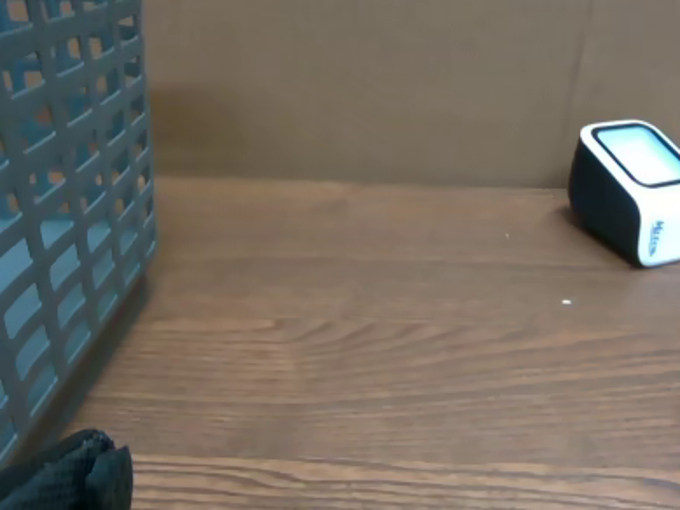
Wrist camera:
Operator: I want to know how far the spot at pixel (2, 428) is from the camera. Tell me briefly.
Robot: 24.9 centimeters, roughly.
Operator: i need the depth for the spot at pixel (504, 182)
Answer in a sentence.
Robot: The camera is 60.9 centimeters from the spot at pixel (504, 182).
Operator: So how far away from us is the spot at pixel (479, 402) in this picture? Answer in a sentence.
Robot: I'd estimate 33.2 centimeters.
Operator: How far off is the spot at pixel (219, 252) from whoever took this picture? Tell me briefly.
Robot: Around 49.6 centimeters.
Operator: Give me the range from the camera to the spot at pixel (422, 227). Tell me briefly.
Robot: Depth: 52.6 centimeters.
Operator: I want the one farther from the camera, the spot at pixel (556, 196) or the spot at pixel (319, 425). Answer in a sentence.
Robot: The spot at pixel (556, 196) is deeper.
